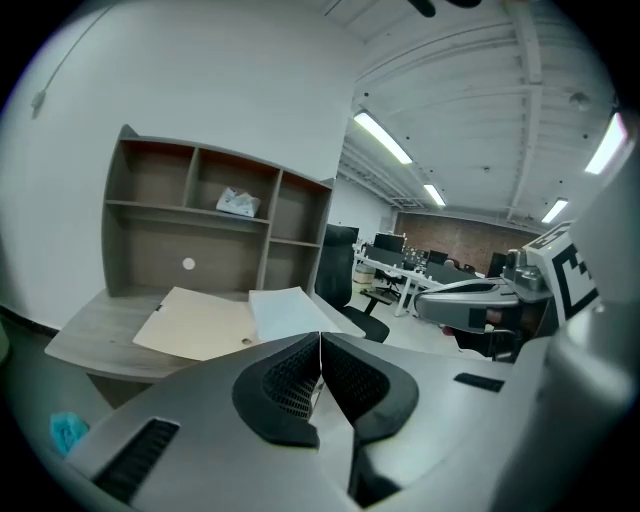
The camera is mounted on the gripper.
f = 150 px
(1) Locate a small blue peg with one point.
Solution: There isn't a small blue peg in this view.
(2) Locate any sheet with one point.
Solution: (291, 313)
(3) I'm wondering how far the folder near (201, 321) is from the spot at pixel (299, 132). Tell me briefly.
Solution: Close to 89 centimeters.
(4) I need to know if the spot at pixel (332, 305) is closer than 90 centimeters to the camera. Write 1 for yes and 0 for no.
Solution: 0
